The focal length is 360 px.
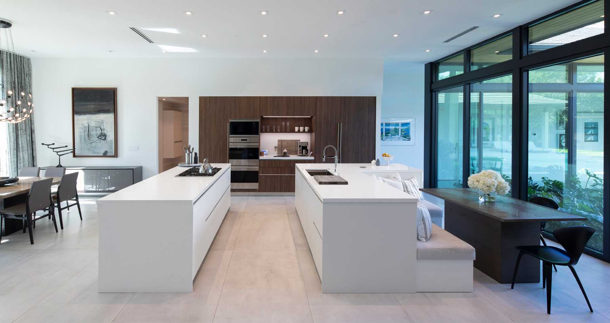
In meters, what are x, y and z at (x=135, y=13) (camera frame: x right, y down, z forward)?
(-2.31, -2.01, 4.89)

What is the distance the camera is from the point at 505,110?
5660mm

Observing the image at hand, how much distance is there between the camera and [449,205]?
4.25 metres

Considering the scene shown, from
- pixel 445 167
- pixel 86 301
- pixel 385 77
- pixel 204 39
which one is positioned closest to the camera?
pixel 86 301

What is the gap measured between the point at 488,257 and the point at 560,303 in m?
0.66

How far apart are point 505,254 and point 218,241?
3.14 m

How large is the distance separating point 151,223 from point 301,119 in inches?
224

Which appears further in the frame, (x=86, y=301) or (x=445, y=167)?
(x=445, y=167)

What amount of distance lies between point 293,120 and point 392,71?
131 inches

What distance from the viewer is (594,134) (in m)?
4.14

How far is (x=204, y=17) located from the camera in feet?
16.6

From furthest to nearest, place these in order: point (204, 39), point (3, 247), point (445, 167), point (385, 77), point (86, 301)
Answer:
point (385, 77)
point (445, 167)
point (204, 39)
point (3, 247)
point (86, 301)

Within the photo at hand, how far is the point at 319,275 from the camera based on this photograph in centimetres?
326

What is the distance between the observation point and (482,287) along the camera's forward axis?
10.3 ft

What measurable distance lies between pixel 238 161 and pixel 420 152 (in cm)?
544

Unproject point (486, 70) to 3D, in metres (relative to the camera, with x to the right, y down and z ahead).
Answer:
(3.04, -1.52, 6.03)

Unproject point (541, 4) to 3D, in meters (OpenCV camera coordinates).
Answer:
(2.92, -1.93, 4.43)

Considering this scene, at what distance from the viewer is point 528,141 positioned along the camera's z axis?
206 inches

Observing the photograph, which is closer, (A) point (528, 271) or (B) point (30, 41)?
(A) point (528, 271)

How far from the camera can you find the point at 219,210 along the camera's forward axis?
4781 millimetres

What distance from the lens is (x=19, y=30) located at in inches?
222

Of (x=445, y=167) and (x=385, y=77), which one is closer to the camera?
(x=445, y=167)

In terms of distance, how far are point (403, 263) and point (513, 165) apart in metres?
3.42
